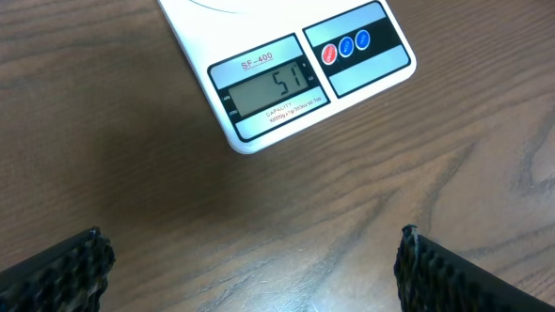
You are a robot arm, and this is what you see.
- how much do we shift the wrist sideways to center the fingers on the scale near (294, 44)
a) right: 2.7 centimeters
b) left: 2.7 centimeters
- a) right: 2.7 centimeters
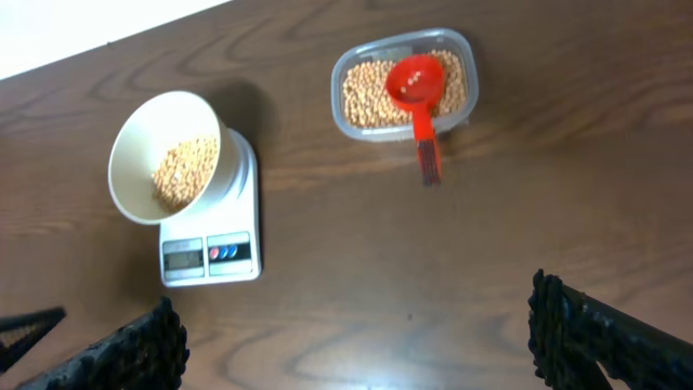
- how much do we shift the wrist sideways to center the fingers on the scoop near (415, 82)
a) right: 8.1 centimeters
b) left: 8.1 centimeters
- a) right: 8.1 centimeters
